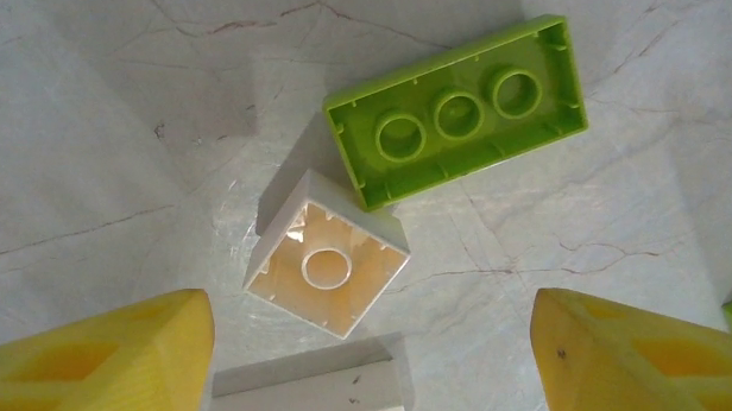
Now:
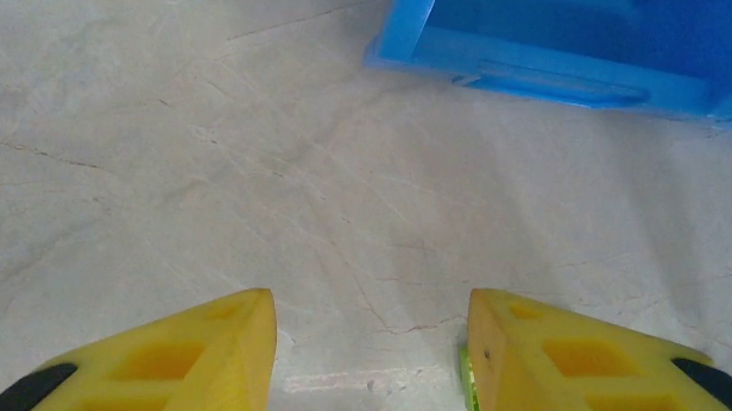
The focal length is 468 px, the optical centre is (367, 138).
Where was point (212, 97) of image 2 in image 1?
out of view
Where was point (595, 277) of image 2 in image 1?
out of view
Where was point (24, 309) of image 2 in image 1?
out of view
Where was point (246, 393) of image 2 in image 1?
on the gripper
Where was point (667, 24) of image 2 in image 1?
out of view
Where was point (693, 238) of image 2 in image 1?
out of view
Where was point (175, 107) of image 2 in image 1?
out of view
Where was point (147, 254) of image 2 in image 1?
out of view
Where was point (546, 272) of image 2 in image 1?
out of view
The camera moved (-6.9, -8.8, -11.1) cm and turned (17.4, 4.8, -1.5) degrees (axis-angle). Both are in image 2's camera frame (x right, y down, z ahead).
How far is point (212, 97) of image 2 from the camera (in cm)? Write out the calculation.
Same point in image 1: out of view, so can't triangulate
Depth ≈ 21.1 cm
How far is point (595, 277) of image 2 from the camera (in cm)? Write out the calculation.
Same point in image 1: out of view, so can't triangulate
Depth ≈ 24.7 cm
